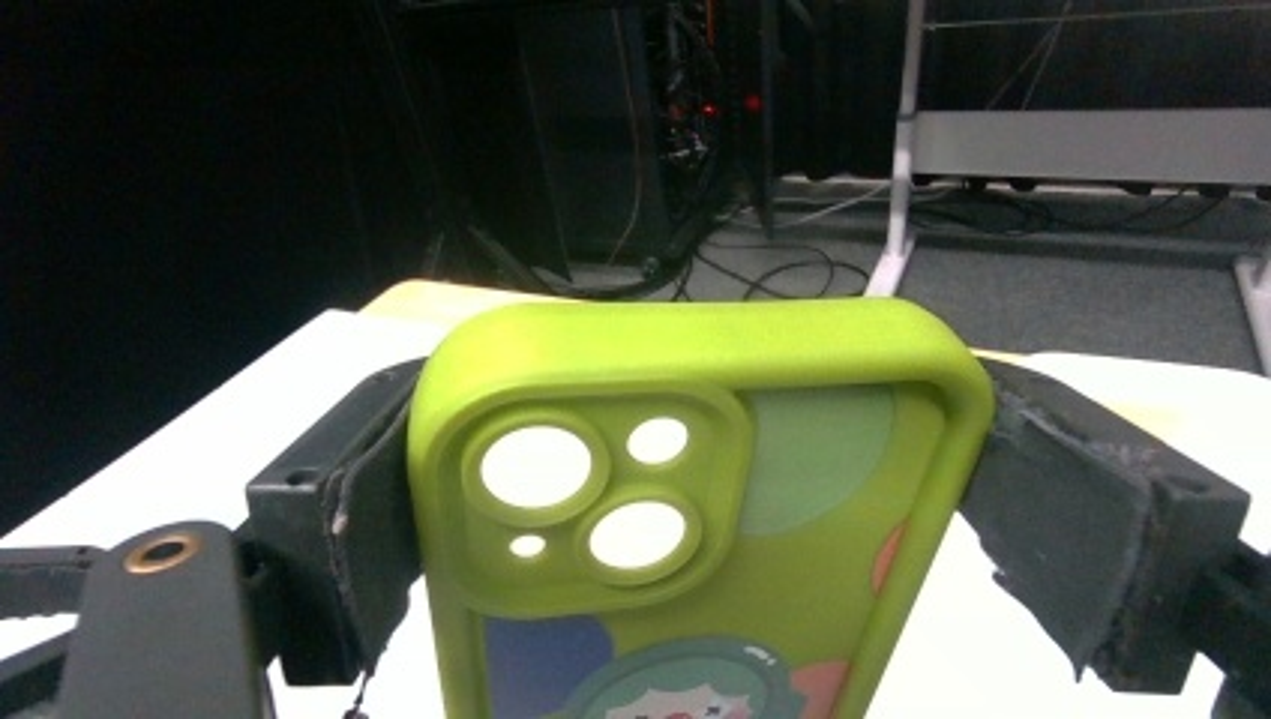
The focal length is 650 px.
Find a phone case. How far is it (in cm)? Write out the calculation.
Location: (690, 462)
Endpoints: (415, 509), (951, 509)
Span in the image = 951 - 415 = 536 px
Real span: about 6.8 cm
Depth = focal length * real span / span in the image = 650 * 6.8 / 536 = 8.2 cm
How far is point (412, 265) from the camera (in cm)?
161.8
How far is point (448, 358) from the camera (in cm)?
7.6
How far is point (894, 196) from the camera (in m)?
1.609
